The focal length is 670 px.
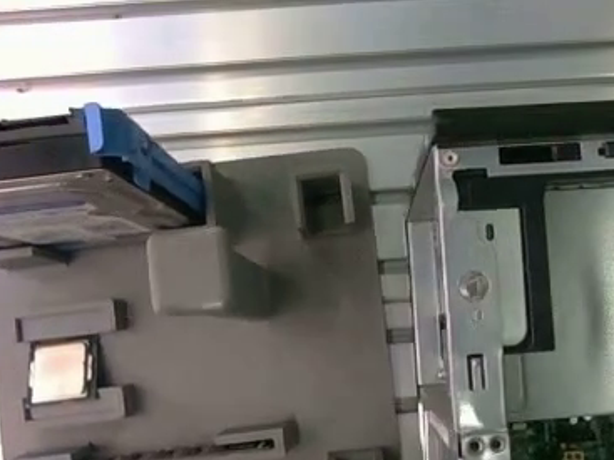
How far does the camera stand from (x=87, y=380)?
14.40 inches

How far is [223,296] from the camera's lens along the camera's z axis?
0.236 m

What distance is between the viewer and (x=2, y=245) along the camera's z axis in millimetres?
347

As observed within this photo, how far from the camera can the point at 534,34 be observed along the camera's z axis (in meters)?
0.387

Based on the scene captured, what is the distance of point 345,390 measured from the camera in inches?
14.24

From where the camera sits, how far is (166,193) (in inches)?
11.77

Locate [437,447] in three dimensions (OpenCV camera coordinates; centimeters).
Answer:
(5.3, 8.8, 25.9)

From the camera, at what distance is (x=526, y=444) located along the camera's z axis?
33.7 cm

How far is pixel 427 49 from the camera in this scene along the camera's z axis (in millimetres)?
392

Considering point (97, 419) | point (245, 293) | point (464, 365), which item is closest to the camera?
point (464, 365)

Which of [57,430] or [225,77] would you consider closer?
[57,430]

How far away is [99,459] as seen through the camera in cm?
36.5

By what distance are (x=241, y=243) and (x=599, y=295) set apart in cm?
21.6

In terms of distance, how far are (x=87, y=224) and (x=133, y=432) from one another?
0.403 feet

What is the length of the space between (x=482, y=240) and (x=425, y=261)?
0.159 metres

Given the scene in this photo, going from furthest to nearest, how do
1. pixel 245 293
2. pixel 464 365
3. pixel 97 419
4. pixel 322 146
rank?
1. pixel 322 146
2. pixel 97 419
3. pixel 245 293
4. pixel 464 365

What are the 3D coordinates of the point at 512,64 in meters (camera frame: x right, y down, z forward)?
(0.120, -0.096, 0.386)

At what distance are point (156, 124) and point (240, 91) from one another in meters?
0.052

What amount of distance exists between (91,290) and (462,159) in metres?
0.245

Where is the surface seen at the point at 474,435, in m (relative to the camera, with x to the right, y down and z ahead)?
(0.051, 0.063, 0.195)

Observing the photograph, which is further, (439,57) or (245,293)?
(439,57)

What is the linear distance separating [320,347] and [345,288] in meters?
0.035

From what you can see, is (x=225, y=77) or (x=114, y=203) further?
(x=225, y=77)
